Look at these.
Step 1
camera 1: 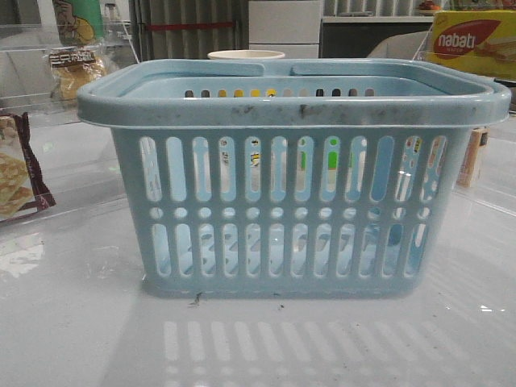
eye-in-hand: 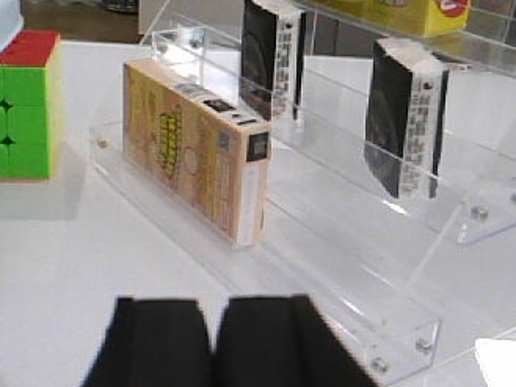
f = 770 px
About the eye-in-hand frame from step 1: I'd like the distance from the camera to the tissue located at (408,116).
401 millimetres.
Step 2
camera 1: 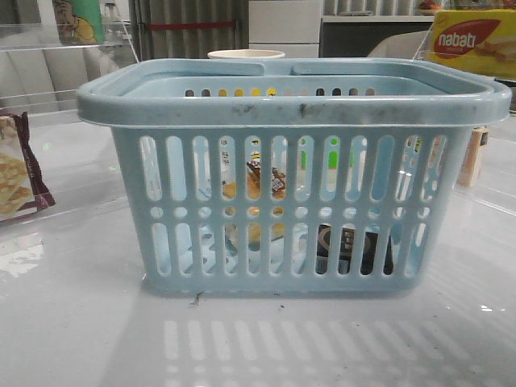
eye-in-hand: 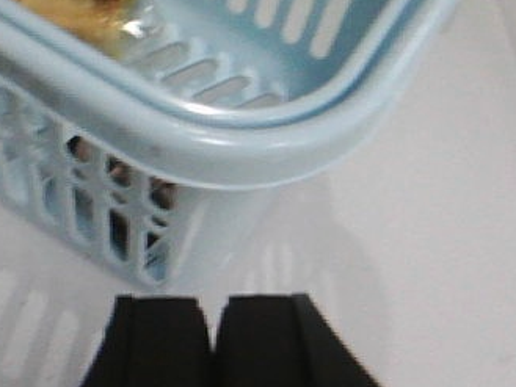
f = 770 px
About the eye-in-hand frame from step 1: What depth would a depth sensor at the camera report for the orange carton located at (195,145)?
510 millimetres.
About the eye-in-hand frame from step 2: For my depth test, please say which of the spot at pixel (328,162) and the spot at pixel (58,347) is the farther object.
The spot at pixel (58,347).
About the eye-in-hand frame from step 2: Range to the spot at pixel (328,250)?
421 millimetres.
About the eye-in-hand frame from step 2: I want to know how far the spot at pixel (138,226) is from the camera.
315 millimetres.
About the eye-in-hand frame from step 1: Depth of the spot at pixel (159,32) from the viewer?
601 millimetres.
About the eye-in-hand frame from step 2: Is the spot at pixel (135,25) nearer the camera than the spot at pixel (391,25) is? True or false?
False.
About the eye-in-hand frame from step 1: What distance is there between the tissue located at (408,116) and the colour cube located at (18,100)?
284 millimetres.
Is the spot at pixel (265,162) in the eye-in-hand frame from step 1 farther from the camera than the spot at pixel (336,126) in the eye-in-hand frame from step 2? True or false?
True.
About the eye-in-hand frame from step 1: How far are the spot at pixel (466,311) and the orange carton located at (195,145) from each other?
196 millimetres.
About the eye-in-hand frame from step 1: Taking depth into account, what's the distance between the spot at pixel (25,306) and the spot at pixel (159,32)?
258 millimetres.
